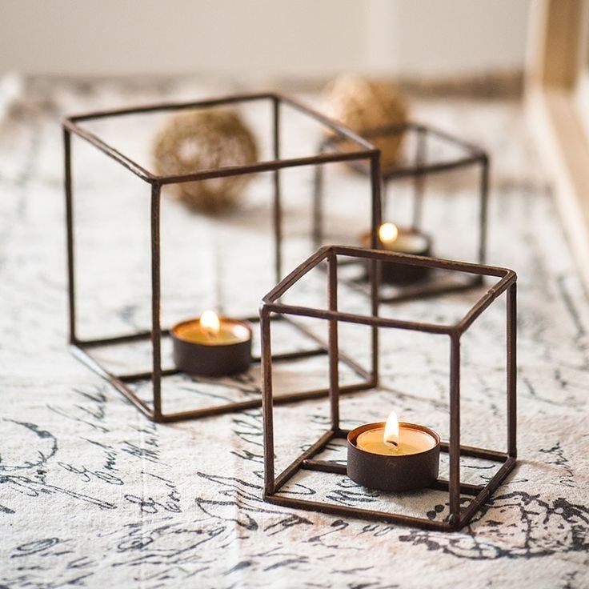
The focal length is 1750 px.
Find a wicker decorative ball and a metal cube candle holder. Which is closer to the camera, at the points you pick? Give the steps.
Wicker decorative ball: at (205, 154), depth ≈ 114.9 cm
Metal cube candle holder: at (156, 280), depth ≈ 83.2 cm
Depths: 83.2 < 114.9
Answer: metal cube candle holder
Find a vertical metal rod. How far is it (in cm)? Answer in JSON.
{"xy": [156, 301], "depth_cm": 83.4}
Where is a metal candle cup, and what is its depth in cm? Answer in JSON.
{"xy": [393, 464], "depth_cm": 77.6}
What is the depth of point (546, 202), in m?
1.219
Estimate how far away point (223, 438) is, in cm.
84.5
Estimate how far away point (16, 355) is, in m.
0.933
